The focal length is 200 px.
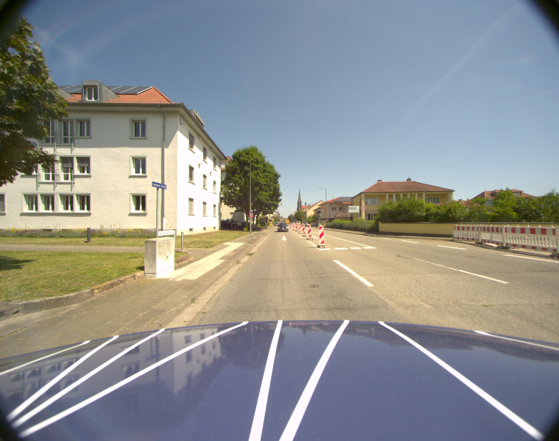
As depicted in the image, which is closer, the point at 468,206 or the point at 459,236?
the point at 459,236

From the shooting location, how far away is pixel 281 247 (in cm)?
1233

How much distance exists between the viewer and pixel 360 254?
9.23m

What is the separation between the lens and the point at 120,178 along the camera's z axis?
15645 millimetres

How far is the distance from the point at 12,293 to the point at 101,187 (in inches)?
613

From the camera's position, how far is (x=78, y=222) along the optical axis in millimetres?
15667

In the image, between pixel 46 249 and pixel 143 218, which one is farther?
pixel 143 218

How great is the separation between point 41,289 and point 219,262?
4668mm

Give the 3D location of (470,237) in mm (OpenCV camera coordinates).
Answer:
(11445, 885, 11805)

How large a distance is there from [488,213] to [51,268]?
23.3 metres

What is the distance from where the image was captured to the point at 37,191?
15.6 m

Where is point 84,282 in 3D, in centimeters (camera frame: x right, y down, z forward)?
(-444, 136, 444)

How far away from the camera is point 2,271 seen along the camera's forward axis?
5.45m

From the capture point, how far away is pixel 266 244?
14.9 meters

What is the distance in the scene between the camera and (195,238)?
15.7 meters

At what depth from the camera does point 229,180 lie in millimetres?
27443

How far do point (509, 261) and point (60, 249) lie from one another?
19.5m

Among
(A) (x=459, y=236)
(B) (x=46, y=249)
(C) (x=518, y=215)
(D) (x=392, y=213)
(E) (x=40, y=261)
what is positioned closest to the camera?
(E) (x=40, y=261)

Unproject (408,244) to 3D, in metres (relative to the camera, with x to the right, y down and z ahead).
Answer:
(7.88, 1.35, 12.08)

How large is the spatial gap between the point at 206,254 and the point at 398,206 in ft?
57.0

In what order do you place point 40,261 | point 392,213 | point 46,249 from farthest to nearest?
point 392,213 > point 46,249 > point 40,261

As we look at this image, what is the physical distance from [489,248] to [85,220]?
88.3 ft

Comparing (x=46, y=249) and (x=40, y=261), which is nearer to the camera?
(x=40, y=261)
